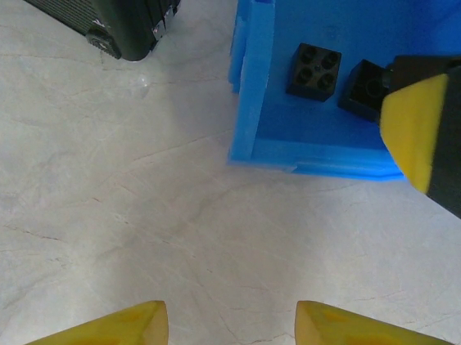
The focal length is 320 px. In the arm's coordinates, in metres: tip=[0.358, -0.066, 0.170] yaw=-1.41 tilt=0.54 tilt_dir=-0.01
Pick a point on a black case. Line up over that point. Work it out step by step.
Black case: at (128, 24)
Going straight down, the gripper lands at: (210, 259)
Gap right in the picture ~ -0.049 m
Gap up in the picture ~ 0.140 m
Picture right, in the arm's axes = (cos(yaw), sin(yaw)) = (cos(-1.41), sin(-1.41)) = (0.160, -0.987)
Picture up, in the arm's axes = (-sin(yaw), cos(yaw)) = (0.987, 0.160)
Move = gap right * picture right + gap up * picture up = -0.049 * (0.160, -0.987) + 0.140 * (0.987, 0.160) = (0.130, 0.071) m
Target = tip + move = (0.358, -0.066) + (0.130, 0.071) = (0.488, 0.005) m
Distance to move = sqrt(0.130**2 + 0.071**2) = 0.148 m
Lined up already (within 0.02 m)? 0.148 >= 0.02, so no
